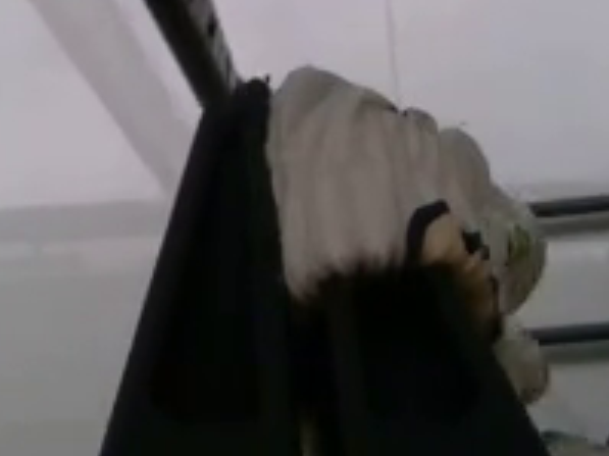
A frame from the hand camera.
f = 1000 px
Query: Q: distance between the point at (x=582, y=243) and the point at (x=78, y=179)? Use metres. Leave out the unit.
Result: 0.651
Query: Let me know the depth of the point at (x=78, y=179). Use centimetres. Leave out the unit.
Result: 133.4
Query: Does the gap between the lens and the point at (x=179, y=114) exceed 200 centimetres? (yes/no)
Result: no
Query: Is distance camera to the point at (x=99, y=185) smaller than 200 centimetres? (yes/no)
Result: yes
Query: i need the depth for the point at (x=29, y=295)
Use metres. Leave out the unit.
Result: 1.293
